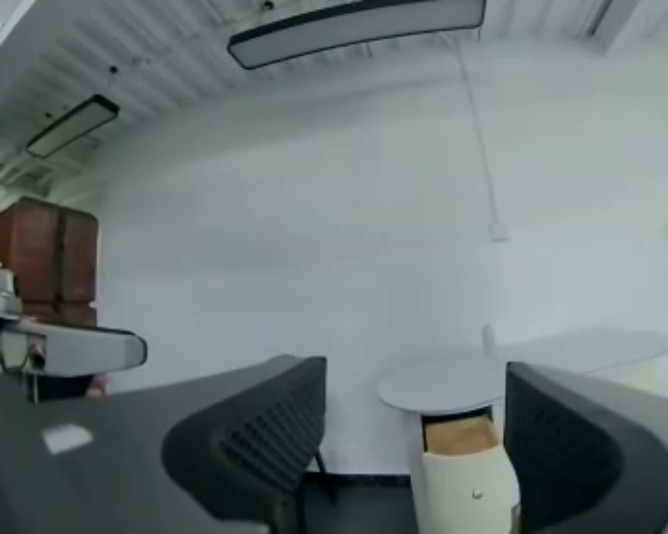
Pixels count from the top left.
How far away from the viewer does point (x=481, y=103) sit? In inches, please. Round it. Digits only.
52
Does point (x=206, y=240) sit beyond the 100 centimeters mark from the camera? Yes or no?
yes
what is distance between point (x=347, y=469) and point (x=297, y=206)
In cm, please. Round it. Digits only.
149
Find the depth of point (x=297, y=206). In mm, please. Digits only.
1668
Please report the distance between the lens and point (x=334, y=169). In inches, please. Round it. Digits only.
63
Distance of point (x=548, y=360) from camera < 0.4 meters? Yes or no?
no
